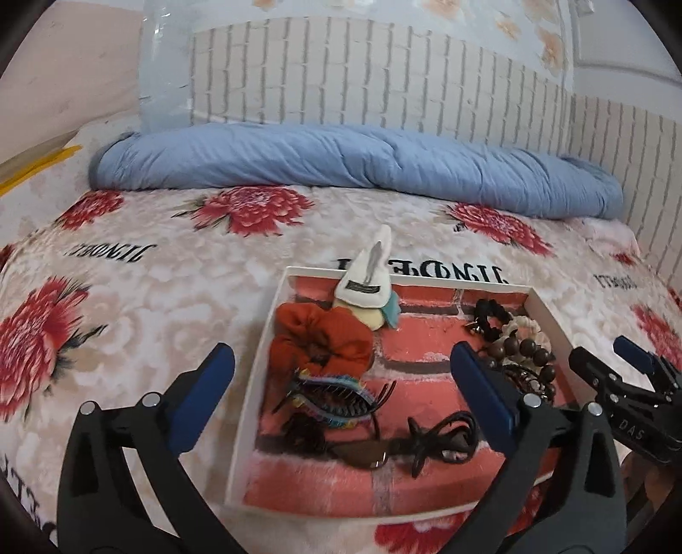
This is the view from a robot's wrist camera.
Operator: The white pouch at (366,277) is further than the orange scrunchie at (324,337) by how much?
Robot: 76 mm
Operator: What's the camera depth reading for the spot at pixel (192,405)?
Robot: 69 mm
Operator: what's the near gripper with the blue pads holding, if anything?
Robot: It isn't holding anything.
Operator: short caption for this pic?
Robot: Tray of hair accessories on a floral bed
Operator: In this picture, how far from the camera is the floral blanket at (128,307)?
Robot: 244 mm
Operator: Estimate how far from the lens the shallow white tray at (273,324) is.
Robot: 222 mm
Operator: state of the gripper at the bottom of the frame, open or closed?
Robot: Open
